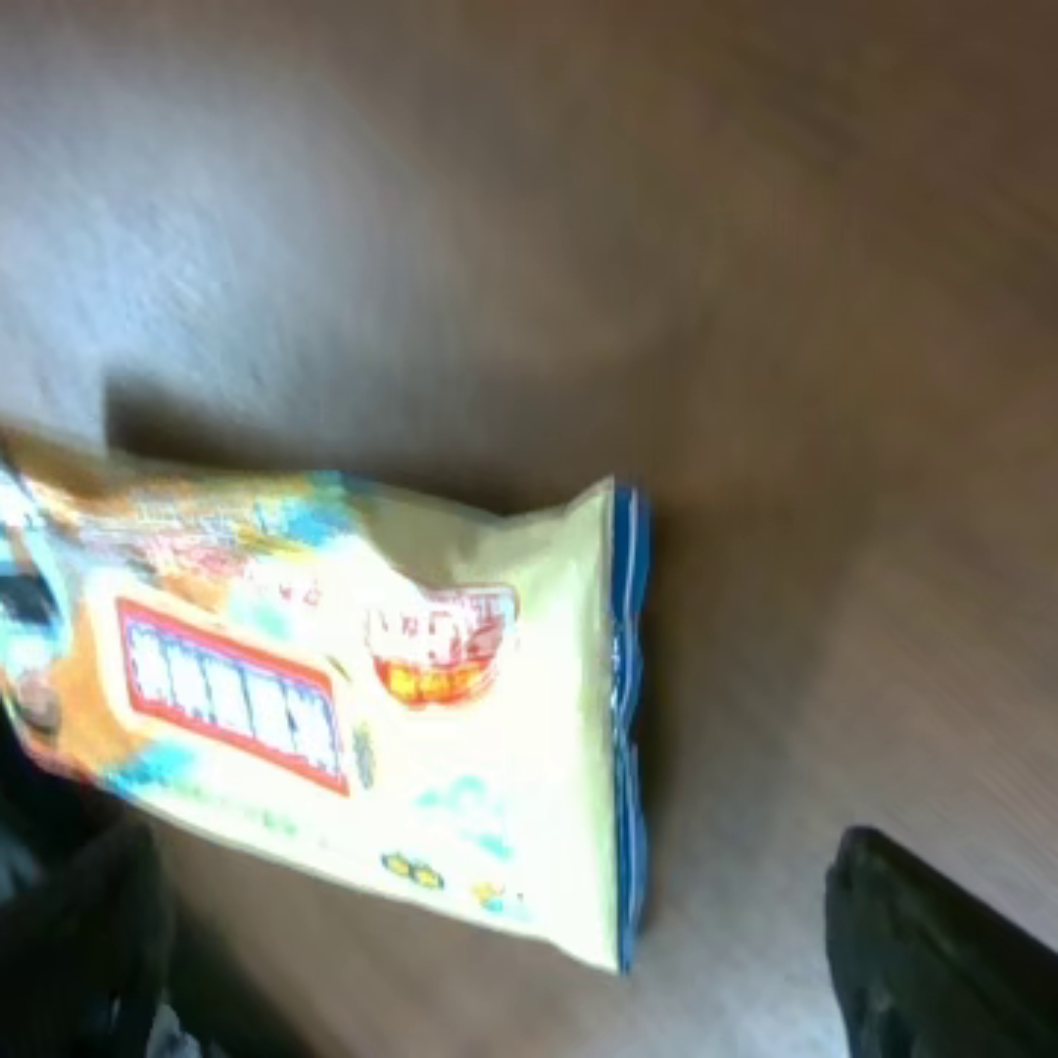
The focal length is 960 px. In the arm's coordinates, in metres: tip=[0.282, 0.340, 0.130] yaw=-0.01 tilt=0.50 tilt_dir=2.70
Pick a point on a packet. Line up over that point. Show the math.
Packet: pixel (315, 656)
Spot straight below the gripper: (772, 555)
Error right in the picture ≈ -0.107 m
Error up in the picture ≈ -0.034 m
Picture right, in the arm's axes = (cos(yaw), sin(yaw)) = (cos(-0.01), sin(-0.01)) = (1.000, -0.010)
Picture up, in the arm's axes = (-sin(yaw), cos(yaw)) = (0.010, 1.000)
Move = error right × picture right + error up × picture up = -0.107 × (1.000, -0.010) + (-0.034) × (0.010, 1.000) = (-0.107, -0.033) m
Goal = tip + move = (0.282, 0.340) + (-0.107, -0.033) = (0.175, 0.307) m
Distance to move = √((-0.107)² + (-0.033)²) = 0.112 m
Lined up before moving (within 0.02 m)? 0.112 ≥ 0.02, so no
